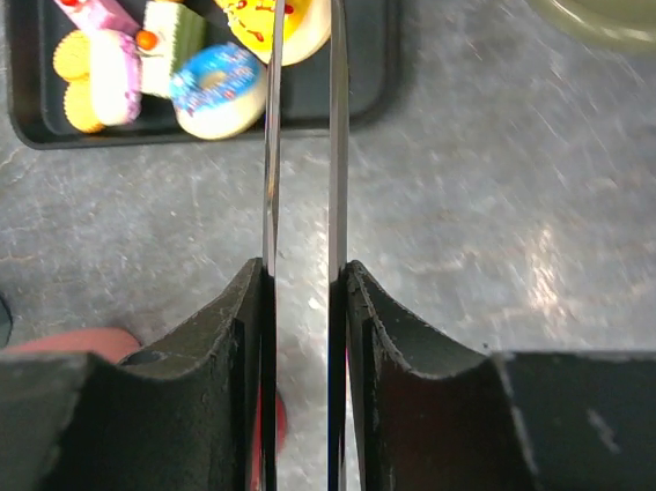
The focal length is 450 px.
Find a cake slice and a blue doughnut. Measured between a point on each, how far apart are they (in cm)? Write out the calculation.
Cake slice: at (171, 36), depth ≈ 31.5 cm
Blue doughnut: at (228, 59), depth ≈ 30.0 cm
Difference in the image plane ≈ 4.8 cm
Depth difference = 31.5 - 30.0 = 1.5 cm
Straight-line distance = √(difference in the image plane² + depth difference²) = √(4.8² + 1.5²) = 5.0 cm
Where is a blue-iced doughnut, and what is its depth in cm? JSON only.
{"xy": [218, 89], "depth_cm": 28.8}
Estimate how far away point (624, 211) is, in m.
0.255
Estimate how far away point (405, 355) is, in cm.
7.6
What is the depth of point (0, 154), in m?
0.436
